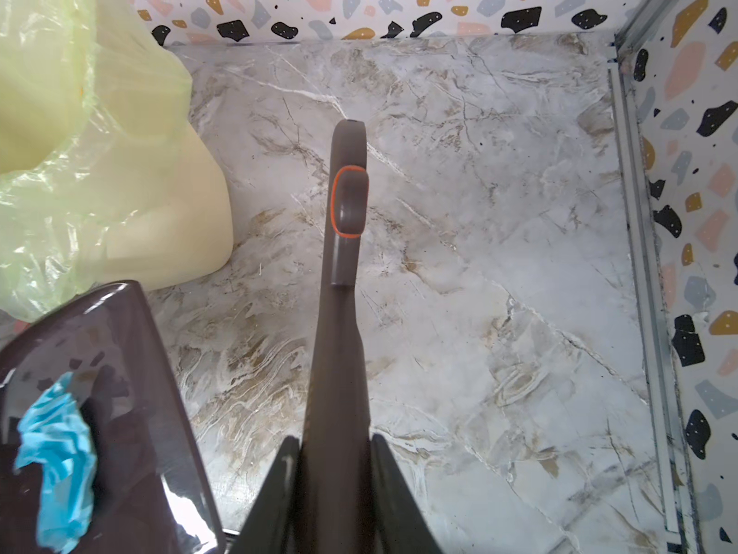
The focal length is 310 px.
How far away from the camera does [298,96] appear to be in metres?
0.512

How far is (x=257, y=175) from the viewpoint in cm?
47.7

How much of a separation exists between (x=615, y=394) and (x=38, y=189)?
1.871ft

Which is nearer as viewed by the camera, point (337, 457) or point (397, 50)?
point (337, 457)

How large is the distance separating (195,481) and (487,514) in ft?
1.087

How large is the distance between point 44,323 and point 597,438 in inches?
20.46

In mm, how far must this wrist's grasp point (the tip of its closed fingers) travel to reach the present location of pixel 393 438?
319

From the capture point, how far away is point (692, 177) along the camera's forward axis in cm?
44.5

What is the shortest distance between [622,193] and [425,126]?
0.275m

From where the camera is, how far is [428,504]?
1.197ft

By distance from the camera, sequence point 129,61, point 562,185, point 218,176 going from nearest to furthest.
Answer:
1. point 129,61
2. point 218,176
3. point 562,185

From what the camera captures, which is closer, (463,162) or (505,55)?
(463,162)

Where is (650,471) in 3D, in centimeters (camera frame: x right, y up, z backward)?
(29.7, -19.4, -37.2)

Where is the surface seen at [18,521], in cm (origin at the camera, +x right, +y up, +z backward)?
(-21.1, -13.8, -16.4)

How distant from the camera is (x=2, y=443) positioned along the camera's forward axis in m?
0.168

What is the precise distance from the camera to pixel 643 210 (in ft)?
1.594

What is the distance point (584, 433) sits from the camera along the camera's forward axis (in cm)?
38.2

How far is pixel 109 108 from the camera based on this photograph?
19.8 cm

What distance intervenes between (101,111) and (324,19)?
1.558ft

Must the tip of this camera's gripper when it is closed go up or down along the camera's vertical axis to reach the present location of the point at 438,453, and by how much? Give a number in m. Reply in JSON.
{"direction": "down", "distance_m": 0.143}

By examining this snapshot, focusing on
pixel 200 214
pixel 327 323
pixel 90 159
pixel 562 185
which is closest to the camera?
pixel 327 323

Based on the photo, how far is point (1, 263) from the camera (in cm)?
20.2

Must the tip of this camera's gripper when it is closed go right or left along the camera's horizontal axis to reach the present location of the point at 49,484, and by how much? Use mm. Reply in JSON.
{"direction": "left", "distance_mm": 169}

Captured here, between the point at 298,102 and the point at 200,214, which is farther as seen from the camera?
the point at 298,102

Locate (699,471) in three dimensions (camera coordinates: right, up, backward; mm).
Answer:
(374, -207, -405)

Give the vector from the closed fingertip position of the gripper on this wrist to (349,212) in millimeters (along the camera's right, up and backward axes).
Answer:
(3, 77, -45)
